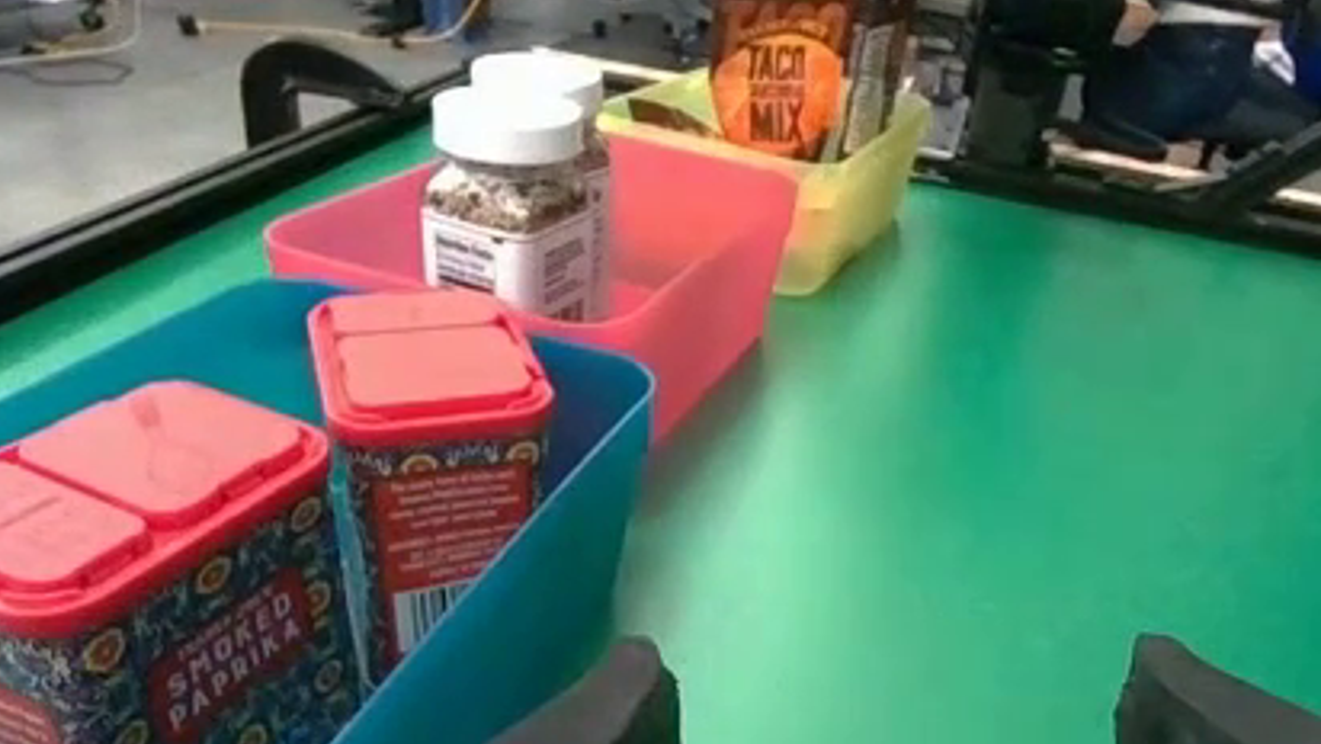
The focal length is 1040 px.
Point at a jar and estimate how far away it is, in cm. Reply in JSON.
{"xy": [508, 226], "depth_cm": 32.9}
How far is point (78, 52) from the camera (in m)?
3.877
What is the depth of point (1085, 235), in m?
0.707
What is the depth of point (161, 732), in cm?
19.5
